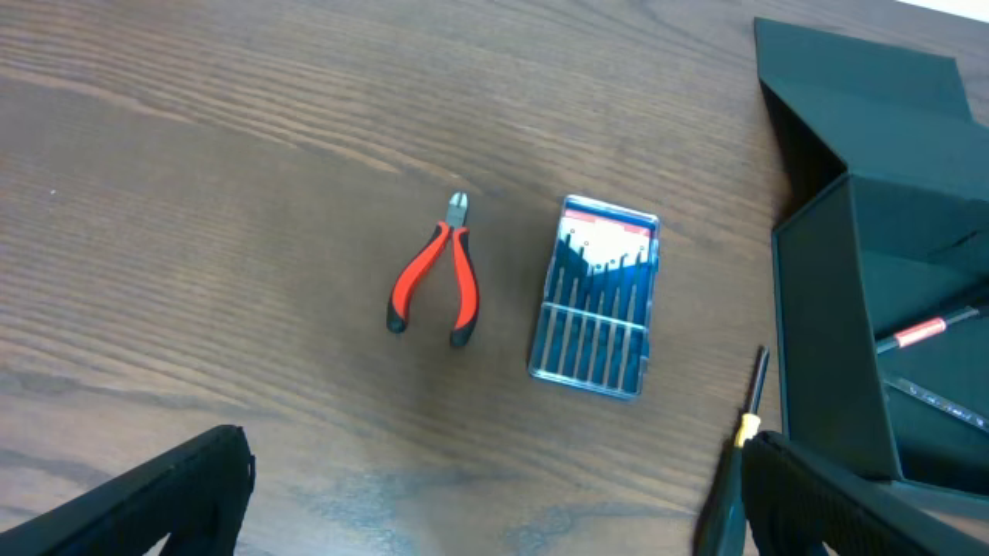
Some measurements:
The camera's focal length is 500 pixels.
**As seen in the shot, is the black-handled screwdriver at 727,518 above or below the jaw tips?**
below

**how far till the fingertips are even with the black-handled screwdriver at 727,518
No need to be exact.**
127 mm

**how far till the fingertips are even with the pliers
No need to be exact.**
255 mm

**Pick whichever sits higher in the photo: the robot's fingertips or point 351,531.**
the robot's fingertips

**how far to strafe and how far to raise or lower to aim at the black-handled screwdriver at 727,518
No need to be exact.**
133 mm to the right, then 178 mm down

